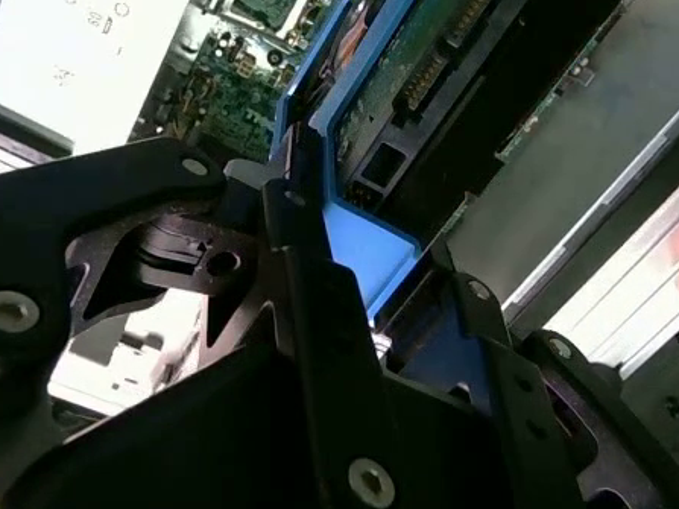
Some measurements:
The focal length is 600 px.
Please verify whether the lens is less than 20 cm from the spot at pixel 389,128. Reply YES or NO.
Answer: YES
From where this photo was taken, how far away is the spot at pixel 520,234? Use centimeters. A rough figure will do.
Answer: 40 cm
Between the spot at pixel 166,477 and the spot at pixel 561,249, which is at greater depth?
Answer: The spot at pixel 561,249
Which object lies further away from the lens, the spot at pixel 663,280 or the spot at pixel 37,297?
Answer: The spot at pixel 663,280
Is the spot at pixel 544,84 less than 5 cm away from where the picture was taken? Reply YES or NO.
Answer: NO
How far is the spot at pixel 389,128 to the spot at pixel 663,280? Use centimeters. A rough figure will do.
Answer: 53 cm
